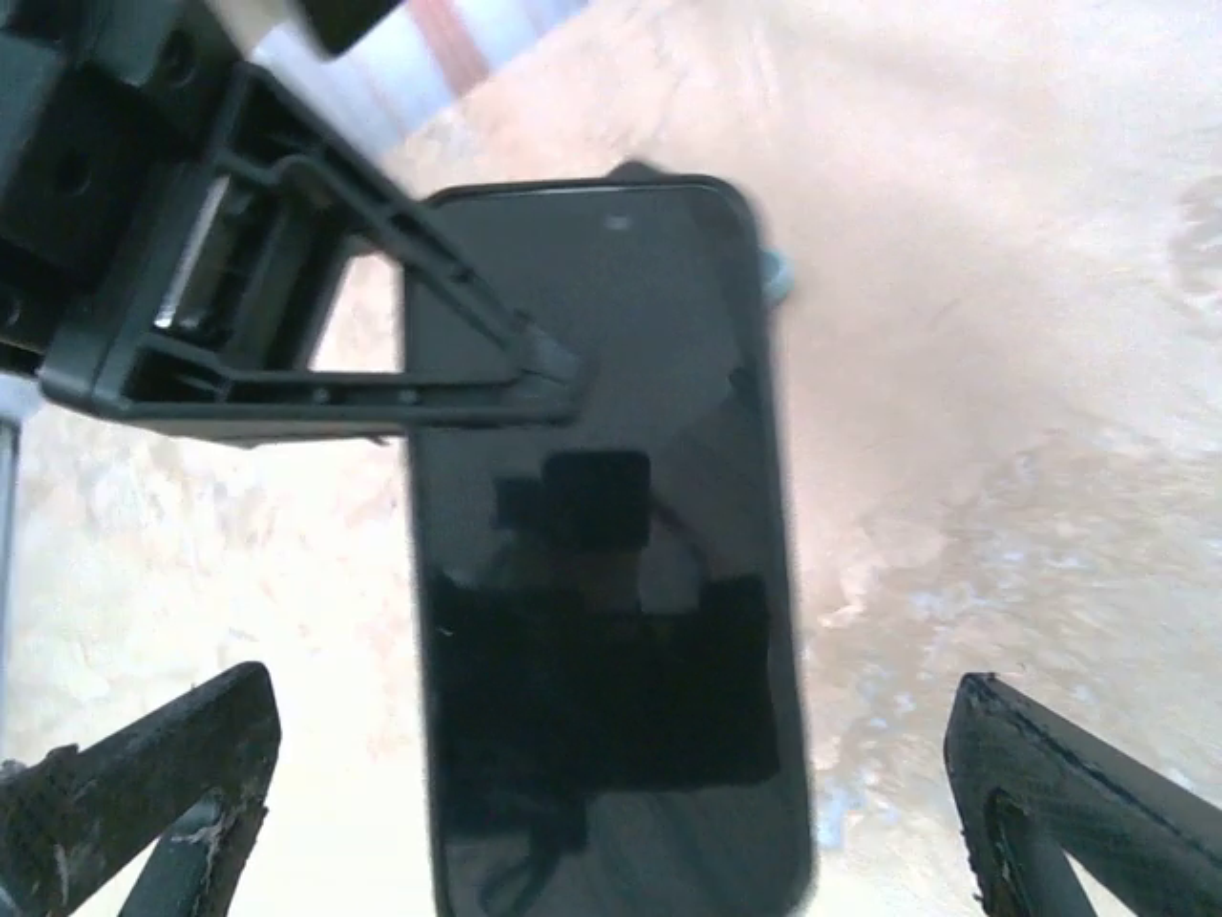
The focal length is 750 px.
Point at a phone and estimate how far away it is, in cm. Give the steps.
Position in the image: (617, 763)
Endpoints: (418, 563), (784, 536)
Apparent size = sqrt((784 - 418)**2 + (563 - 536)**2) = 367 px
True size ~ 7.1 cm
Distance = focal length * true size / apparent size = 750 * 7.1 / 367 = 14.5 cm
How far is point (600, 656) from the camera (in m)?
0.14
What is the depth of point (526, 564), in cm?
14.5
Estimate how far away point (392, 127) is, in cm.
61.8
